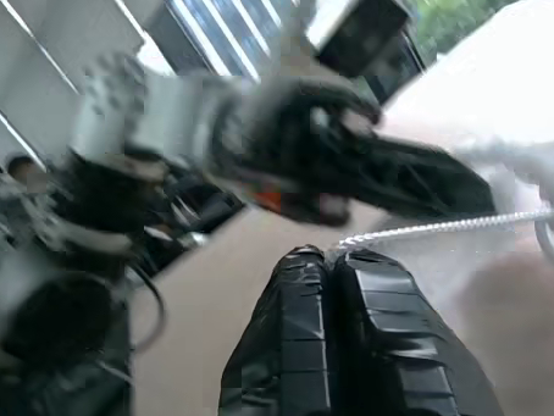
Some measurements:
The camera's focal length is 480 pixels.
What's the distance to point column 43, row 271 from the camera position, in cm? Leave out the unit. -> 29.2
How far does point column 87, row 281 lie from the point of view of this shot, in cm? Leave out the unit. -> 30.0
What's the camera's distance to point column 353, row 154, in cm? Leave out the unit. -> 20.7
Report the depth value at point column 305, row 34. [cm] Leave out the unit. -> 21.4
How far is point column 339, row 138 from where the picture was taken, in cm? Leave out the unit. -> 21.0
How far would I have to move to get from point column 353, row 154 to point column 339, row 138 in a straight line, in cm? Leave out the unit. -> 0.9
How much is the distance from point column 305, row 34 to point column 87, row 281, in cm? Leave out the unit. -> 20.0
